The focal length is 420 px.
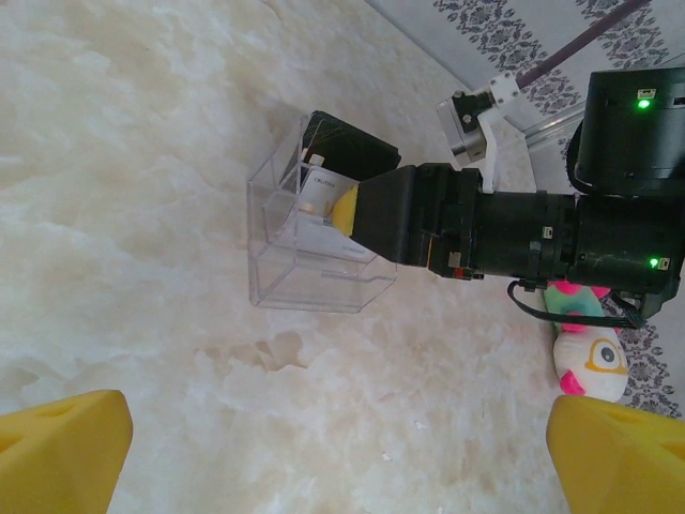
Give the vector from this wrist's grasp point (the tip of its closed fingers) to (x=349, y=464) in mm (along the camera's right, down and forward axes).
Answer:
(10, 115, 214)

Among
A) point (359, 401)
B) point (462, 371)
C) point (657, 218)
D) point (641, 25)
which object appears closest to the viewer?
point (657, 218)

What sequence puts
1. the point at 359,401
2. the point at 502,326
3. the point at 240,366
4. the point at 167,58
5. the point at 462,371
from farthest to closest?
the point at 502,326, the point at 462,371, the point at 359,401, the point at 167,58, the point at 240,366

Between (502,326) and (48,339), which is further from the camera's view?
(502,326)

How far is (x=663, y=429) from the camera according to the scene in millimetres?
73

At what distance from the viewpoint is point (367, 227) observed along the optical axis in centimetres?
26.0

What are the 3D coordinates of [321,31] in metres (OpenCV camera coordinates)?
(-0.014, -0.236, 0.431)

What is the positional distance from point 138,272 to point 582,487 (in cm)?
22.9

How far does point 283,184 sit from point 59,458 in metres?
0.23

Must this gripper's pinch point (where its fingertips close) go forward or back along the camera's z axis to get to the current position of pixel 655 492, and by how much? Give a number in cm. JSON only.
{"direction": "back", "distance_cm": 3.0}

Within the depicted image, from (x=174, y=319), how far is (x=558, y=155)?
832 millimetres

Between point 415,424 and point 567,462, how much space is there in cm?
30.1

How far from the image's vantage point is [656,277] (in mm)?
222

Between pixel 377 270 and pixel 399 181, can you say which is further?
pixel 377 270

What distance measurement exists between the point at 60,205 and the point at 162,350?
0.10 meters

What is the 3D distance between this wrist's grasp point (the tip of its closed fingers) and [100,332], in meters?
0.17

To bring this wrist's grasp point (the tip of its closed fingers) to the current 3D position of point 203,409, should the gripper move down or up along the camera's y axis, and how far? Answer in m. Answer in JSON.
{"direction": "down", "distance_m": 0.053}

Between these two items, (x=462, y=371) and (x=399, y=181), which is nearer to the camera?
(x=399, y=181)

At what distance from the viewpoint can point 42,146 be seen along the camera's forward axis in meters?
0.22

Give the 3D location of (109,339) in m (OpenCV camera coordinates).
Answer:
(-0.119, 0.042, 0.220)

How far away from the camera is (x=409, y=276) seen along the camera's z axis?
16.62 inches

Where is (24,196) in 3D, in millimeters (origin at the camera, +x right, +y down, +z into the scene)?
(-157, -32, 210)

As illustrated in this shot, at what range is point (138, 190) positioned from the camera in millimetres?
253

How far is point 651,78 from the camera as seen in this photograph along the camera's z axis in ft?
0.66

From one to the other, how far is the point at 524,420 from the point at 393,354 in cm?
25.2

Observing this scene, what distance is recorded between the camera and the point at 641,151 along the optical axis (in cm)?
20.8

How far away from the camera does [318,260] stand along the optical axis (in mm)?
339
